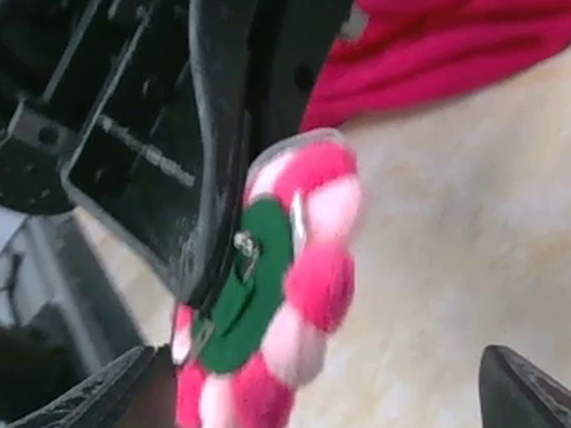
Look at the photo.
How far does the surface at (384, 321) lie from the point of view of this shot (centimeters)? 35.8cm
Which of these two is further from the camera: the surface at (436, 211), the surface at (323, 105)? the surface at (323, 105)
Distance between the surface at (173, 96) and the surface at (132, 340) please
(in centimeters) 33.2cm
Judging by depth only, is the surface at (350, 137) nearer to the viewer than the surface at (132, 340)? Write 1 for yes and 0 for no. 1
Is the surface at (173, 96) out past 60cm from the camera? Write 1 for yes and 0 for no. 0
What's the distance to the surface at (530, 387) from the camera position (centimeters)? 11.2cm
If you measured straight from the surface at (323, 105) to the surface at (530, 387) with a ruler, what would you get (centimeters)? 35.6cm
